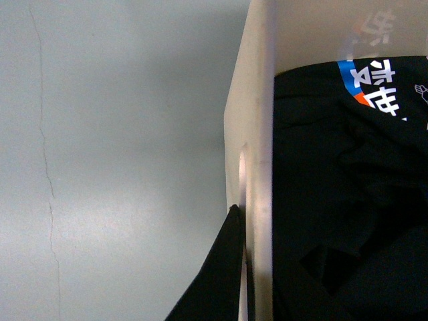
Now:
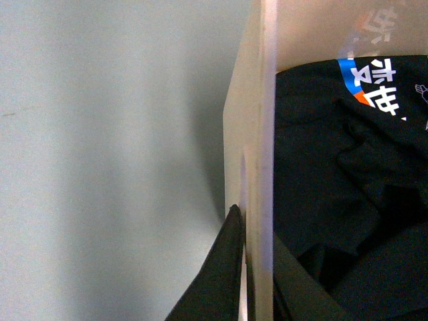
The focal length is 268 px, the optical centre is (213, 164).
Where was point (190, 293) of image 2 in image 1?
on the gripper
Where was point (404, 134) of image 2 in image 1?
moved
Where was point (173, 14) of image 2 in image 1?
out of view
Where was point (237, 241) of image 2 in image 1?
on the gripper
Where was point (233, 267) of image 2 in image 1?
on the gripper
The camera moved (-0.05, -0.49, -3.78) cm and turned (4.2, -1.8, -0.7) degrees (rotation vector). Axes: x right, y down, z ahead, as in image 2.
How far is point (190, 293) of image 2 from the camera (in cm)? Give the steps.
Same point in image 1: it moves with the camera, so can't triangulate
Depth by eye ≈ 6.0 cm
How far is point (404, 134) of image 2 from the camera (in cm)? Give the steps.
Same point in image 1: it moved, so can't triangulate
Depth by eye ≈ 24.1 cm
